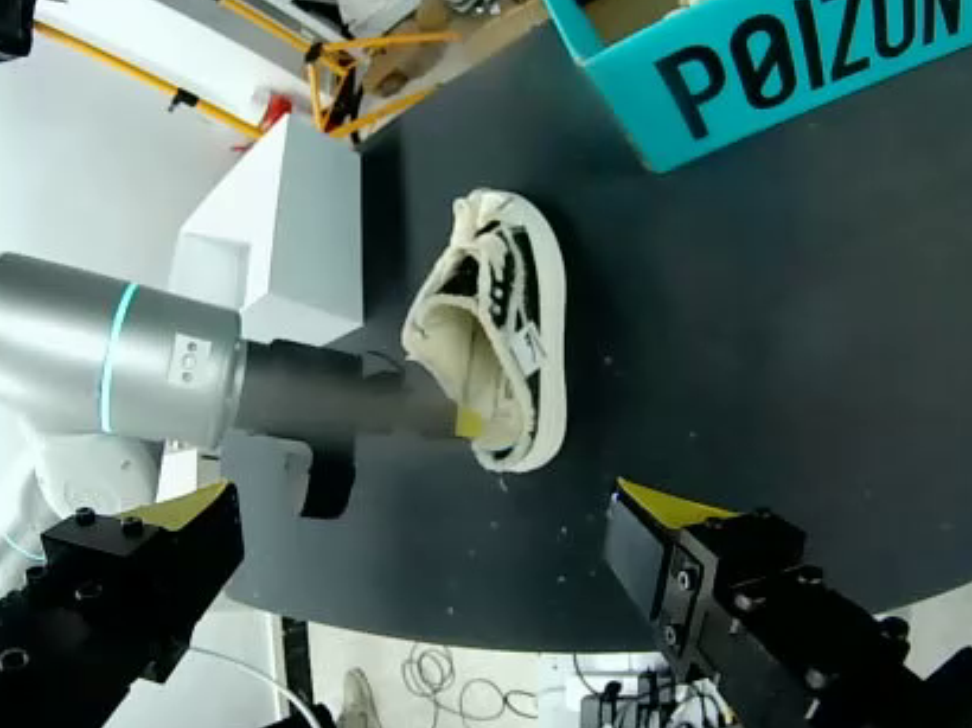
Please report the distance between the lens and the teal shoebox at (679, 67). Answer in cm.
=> I'd estimate 28.7 cm.
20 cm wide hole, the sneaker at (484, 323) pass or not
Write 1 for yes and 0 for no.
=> 1
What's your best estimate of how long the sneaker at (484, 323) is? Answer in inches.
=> Roughly 9.6 in at its longest.
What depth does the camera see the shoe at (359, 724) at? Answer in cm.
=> The shoe at (359, 724) sits about 130.9 cm away.
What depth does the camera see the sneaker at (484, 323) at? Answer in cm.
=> I'd estimate 37.9 cm.
